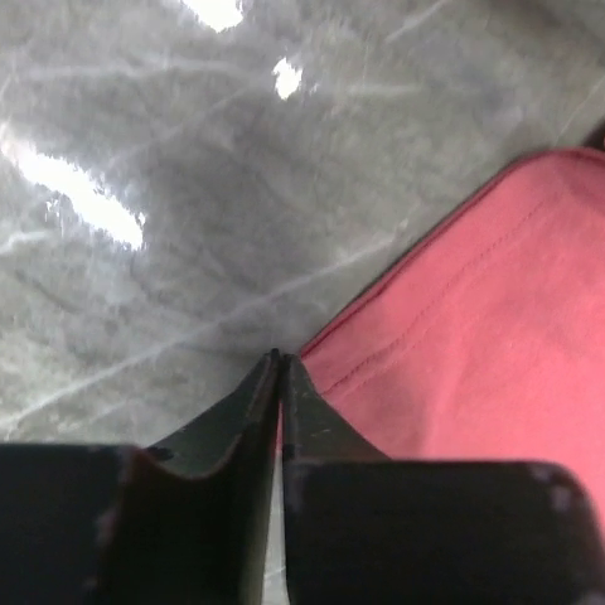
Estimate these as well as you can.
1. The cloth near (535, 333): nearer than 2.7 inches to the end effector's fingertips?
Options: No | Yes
No
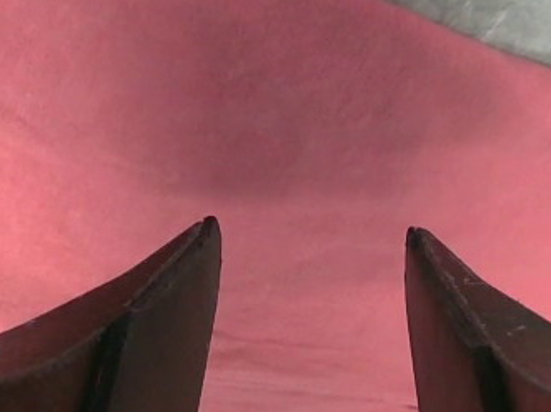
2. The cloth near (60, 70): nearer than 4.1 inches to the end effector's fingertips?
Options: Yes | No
Yes
